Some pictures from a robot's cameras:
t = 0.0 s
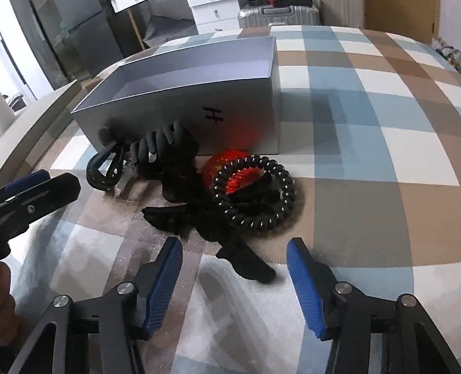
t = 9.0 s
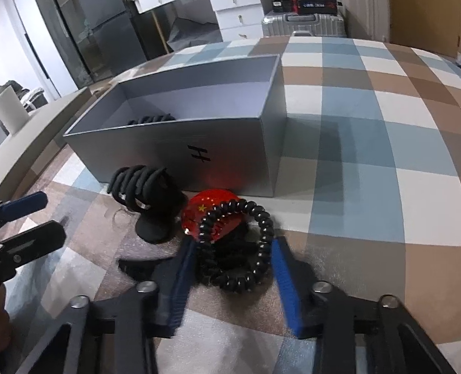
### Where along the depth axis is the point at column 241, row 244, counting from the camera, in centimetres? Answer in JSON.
{"result_cm": 13.1}

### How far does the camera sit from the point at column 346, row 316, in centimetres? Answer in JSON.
{"result_cm": 5.8}

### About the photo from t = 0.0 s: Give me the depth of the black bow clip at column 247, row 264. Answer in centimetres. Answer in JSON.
{"result_cm": 11.8}

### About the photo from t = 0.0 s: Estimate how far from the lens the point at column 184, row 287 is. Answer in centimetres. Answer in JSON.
{"result_cm": 12.6}

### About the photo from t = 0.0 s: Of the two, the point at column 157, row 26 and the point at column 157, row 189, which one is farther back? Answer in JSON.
{"result": "point at column 157, row 26"}

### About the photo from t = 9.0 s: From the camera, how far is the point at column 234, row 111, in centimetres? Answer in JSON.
{"result_cm": 22.0}

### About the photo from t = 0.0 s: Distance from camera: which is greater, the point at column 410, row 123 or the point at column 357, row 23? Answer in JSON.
{"result": "point at column 357, row 23"}

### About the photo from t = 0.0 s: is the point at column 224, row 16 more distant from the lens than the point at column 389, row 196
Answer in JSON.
{"result": true}

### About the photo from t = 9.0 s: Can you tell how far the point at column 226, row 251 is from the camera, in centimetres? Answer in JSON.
{"result_cm": 13.0}

